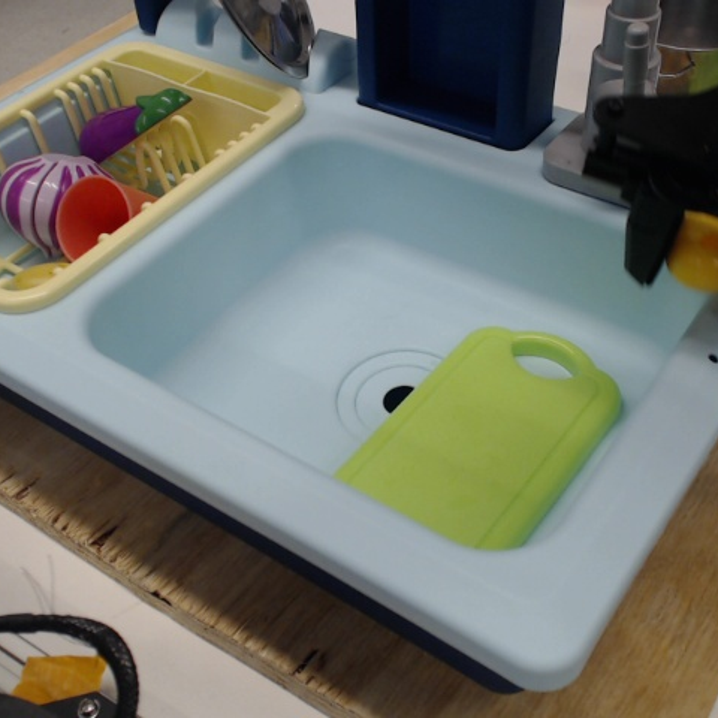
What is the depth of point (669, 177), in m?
0.292
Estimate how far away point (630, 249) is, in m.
0.318
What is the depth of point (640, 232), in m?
0.308
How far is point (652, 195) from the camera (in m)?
0.292
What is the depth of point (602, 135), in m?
0.295
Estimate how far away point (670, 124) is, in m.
0.284
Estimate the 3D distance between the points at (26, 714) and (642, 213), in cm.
24.5
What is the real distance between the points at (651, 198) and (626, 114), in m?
0.028
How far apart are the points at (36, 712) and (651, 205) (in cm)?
24.5
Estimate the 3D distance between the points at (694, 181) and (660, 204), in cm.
1.5
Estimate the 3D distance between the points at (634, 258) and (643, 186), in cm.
3.6
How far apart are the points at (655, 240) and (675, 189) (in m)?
0.020
